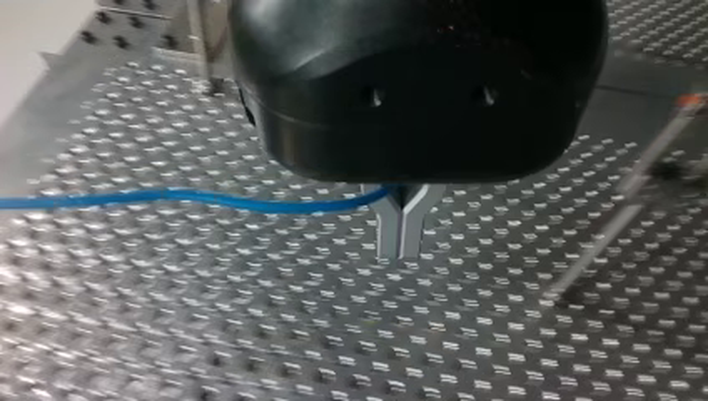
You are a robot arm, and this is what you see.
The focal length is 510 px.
Query: The spot at (638, 67) is further than the spot at (476, 380) by how much?
Result: 18.9 cm
Query: The spot at (156, 122) is further than the spot at (141, 264) by how much?
Result: 7.3 cm
Query: The spot at (535, 192) is further than the spot at (431, 291) by how much?
Result: 5.6 cm
Query: Estimate the real-world distance between the spot at (141, 264) and the spot at (638, 67).
Result: 46.5 cm
Query: please estimate depth for the spot at (293, 279)
Result: 32.0 cm
